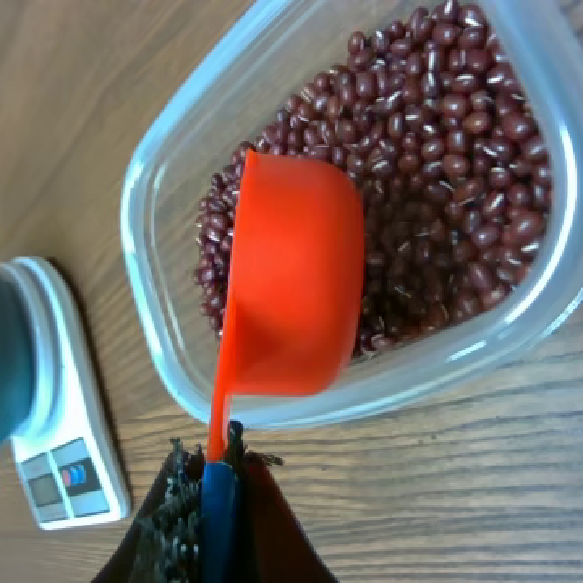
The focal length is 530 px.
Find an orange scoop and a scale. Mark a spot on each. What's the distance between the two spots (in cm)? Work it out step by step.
Orange scoop: pixel (295, 259), depth ≈ 10.8 cm
Scale: pixel (65, 459), depth ≈ 39.7 cm
Offset across the image ≈ 19.4 cm
Depth offset = 39.7 − 10.8 = 28.9 cm
Total distance = √(offset across the image² + depth offset²) = √(19.4² + 28.9²) = 34.8 cm
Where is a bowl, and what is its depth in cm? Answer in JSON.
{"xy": [285, 41], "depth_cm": 15.8}
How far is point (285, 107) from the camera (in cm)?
18.4
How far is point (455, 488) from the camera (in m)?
0.20
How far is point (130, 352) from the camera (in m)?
0.36
